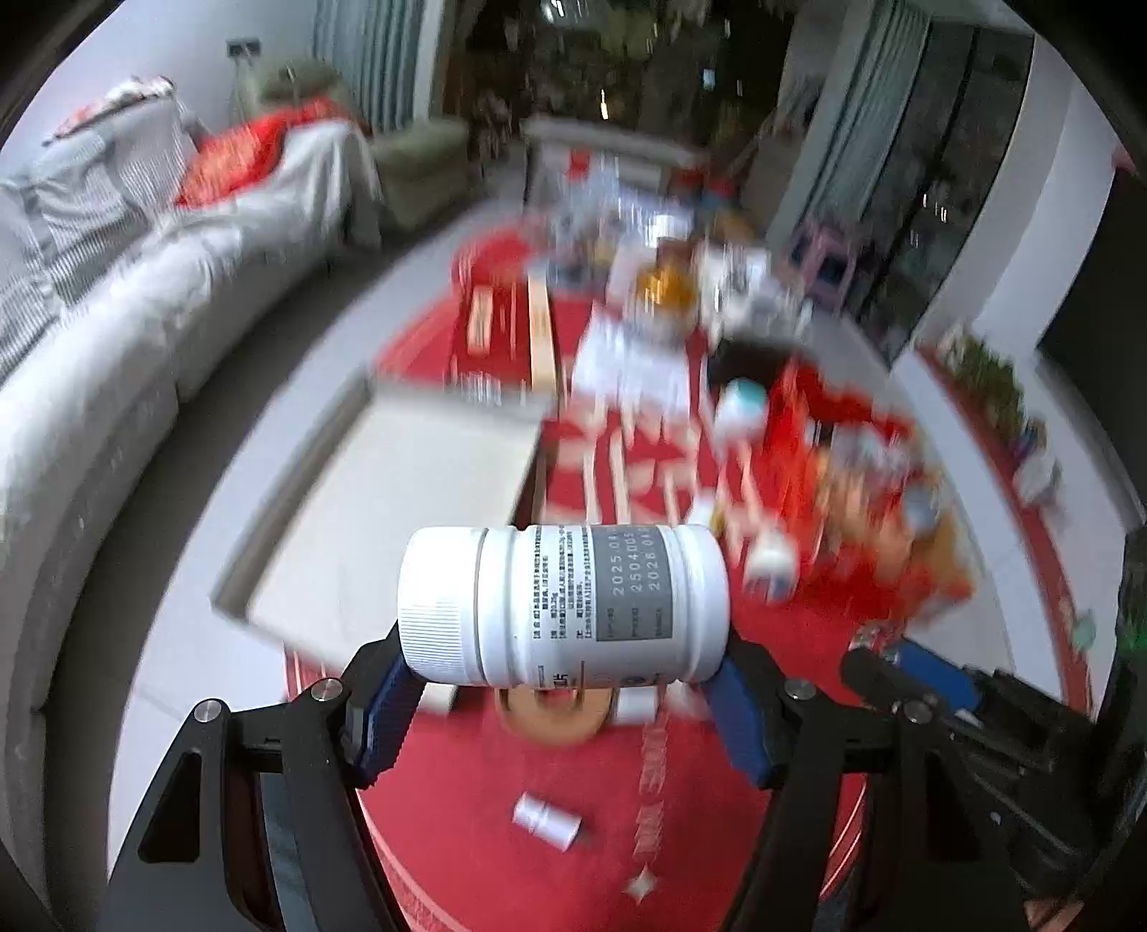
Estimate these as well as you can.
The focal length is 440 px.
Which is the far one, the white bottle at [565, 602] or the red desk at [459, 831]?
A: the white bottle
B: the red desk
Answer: B
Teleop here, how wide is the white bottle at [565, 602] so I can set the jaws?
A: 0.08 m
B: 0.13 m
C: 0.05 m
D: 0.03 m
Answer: D
